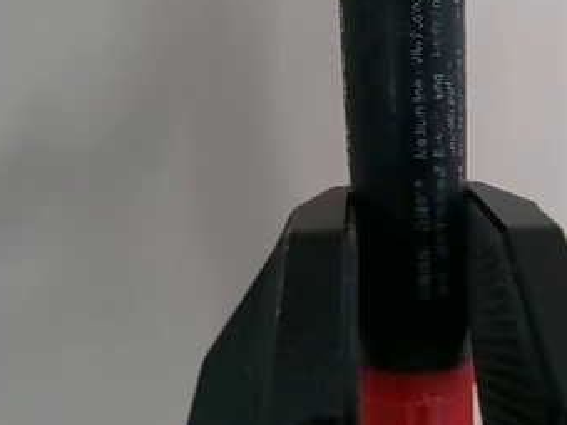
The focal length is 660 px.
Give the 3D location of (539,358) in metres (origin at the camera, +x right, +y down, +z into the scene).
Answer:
(0.024, 0.014, 0.061)

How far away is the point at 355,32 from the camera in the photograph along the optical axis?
85mm

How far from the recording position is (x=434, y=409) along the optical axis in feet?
0.304

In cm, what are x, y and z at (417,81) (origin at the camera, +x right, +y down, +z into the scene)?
(1.7, -1.7, 8.3)

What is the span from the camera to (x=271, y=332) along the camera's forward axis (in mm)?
67

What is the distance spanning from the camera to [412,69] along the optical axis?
0.272ft

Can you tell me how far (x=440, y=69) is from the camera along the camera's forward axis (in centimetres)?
8.3

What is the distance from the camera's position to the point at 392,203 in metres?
0.086

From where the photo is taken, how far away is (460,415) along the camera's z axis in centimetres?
9.5

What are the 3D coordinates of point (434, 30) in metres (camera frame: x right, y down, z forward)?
(0.019, -0.023, 0.082)

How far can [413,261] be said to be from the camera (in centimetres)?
8.7

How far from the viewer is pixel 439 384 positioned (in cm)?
9.2
